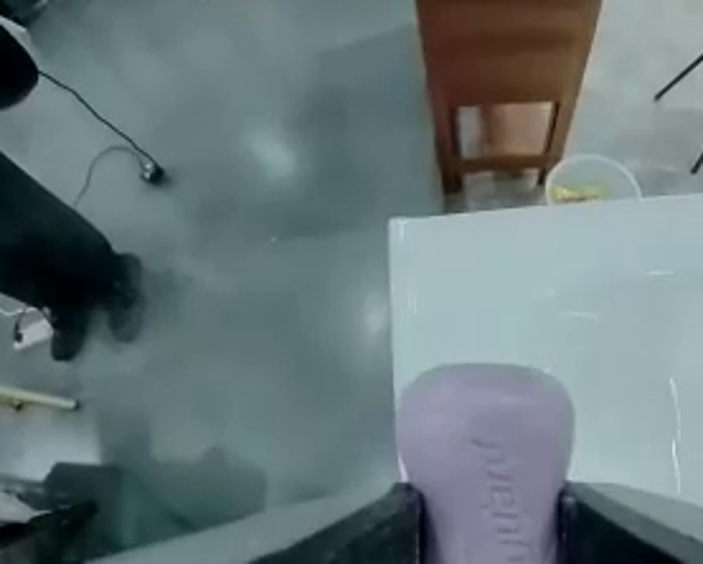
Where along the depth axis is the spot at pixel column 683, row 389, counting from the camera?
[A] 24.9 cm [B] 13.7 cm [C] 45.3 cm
A
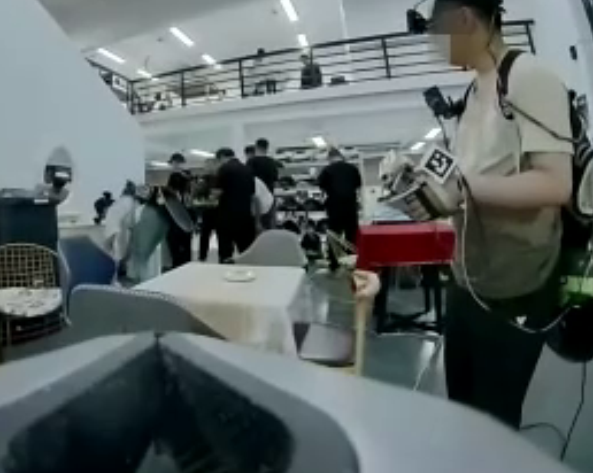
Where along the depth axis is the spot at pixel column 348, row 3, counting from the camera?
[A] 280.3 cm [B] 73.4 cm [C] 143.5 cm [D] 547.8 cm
D
